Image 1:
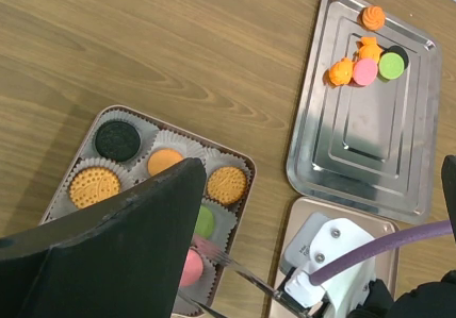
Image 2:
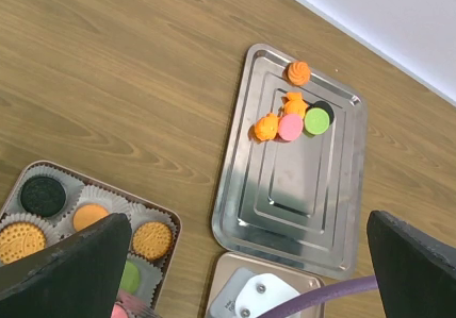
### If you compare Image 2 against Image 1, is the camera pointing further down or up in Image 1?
down

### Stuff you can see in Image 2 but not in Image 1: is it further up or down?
up

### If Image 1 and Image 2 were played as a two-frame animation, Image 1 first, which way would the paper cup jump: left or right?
left

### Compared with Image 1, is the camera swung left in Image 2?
no

